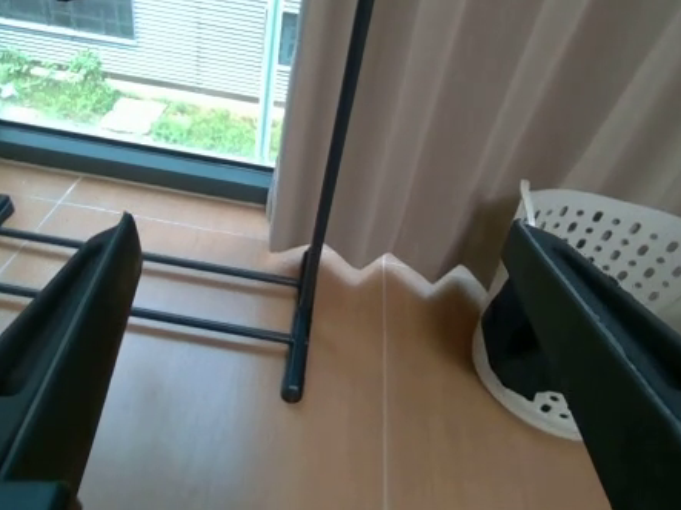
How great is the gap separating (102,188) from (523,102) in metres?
0.995

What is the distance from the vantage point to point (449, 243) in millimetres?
1100

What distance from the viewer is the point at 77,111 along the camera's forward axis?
1.261m

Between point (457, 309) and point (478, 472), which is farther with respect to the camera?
point (457, 309)

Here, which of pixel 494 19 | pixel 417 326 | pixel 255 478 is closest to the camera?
pixel 255 478

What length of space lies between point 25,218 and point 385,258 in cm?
85.5

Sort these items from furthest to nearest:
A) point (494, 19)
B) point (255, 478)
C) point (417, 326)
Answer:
point (417, 326)
point (494, 19)
point (255, 478)

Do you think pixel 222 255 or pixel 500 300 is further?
pixel 222 255

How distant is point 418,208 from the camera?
111.7cm

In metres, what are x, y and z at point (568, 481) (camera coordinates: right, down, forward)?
(0.379, 0.382, 0.878)

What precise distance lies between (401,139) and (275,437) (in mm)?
595

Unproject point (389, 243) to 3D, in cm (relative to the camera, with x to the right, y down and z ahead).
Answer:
(10.9, -2.7, 117.6)

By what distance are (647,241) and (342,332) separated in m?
0.622

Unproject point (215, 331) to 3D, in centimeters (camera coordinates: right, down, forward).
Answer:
(-24.2, 14.7, 94.7)

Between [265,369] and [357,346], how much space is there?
0.662 feet

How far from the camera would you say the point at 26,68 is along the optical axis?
3.924ft

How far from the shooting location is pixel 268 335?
94.8 centimetres

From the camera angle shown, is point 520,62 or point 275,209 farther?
point 275,209

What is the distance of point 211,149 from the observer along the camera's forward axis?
4.319 feet

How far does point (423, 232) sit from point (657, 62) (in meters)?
0.498

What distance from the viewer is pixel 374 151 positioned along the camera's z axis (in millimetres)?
1001

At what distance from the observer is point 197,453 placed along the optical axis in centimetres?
74.7

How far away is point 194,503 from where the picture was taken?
2.257ft
